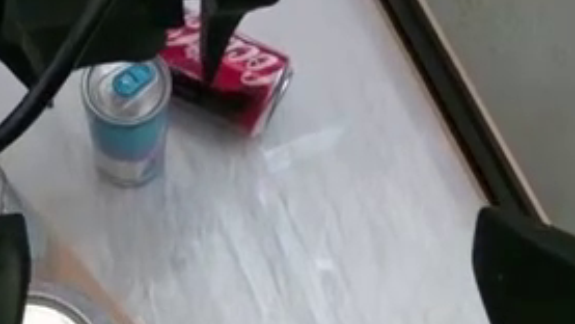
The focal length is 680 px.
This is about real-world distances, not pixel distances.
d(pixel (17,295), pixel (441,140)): 0.490 m
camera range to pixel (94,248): 0.476 m
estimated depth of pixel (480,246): 0.114 m
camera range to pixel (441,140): 0.555 m
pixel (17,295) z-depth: 0.093 m
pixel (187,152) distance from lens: 0.512 m
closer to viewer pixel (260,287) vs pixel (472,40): Pixel (260,287)
